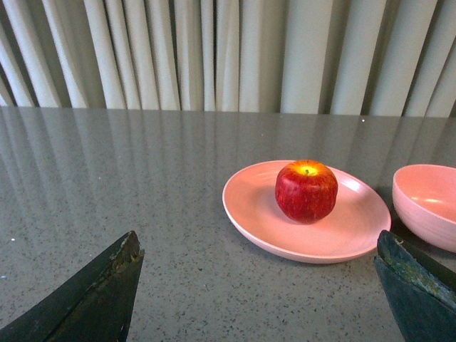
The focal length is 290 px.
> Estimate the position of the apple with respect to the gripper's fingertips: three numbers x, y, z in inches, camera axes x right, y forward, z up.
[3.0, 7.9, 0.5]
